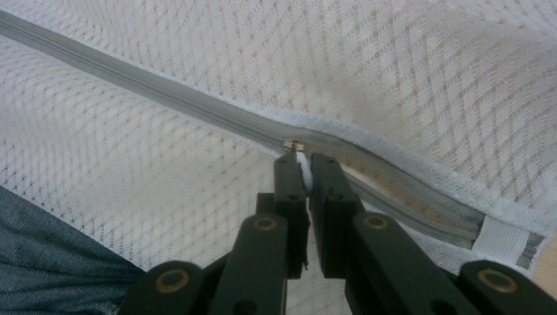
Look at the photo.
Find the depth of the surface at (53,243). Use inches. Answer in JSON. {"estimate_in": 9.3}
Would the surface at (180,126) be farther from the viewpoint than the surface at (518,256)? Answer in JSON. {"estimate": true}
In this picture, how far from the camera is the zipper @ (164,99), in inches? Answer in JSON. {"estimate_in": 6.5}
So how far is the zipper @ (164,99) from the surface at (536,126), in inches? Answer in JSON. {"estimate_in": 7.2}
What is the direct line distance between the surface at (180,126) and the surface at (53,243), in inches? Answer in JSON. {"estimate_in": 6.9}
